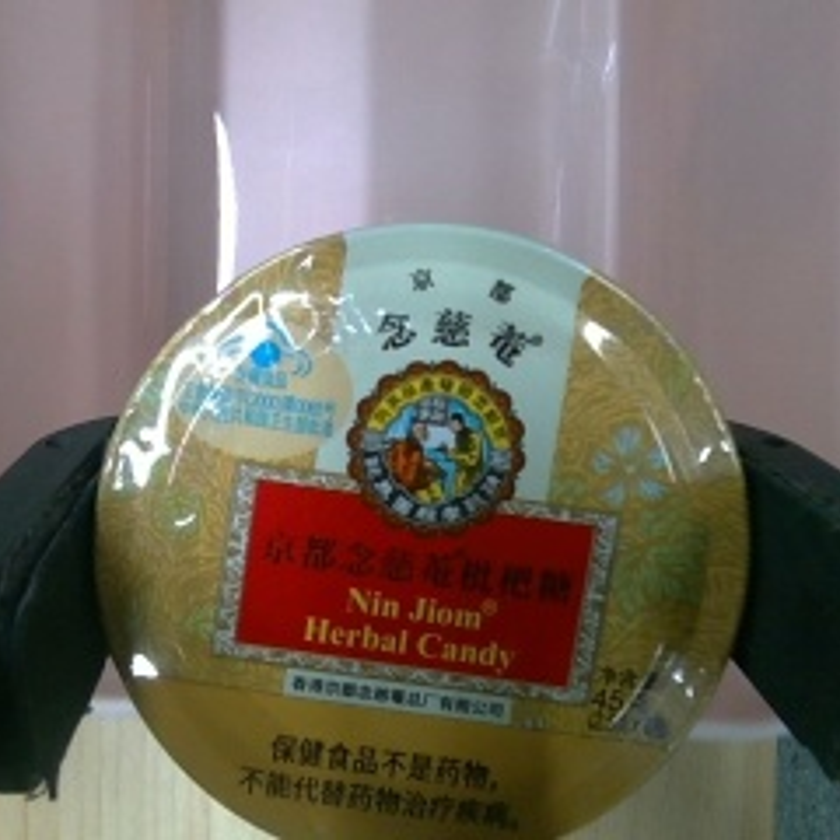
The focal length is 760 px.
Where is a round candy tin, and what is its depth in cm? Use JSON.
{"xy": [421, 547], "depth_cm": 7.0}
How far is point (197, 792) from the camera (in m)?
0.25
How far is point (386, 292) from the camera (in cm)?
7.0
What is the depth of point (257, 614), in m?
0.07
